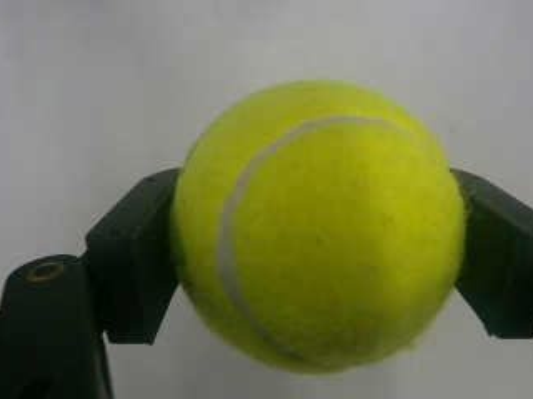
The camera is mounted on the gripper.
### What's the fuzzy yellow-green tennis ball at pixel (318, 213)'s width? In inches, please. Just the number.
2.6

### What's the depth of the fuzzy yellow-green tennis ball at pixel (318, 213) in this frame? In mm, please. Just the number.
66

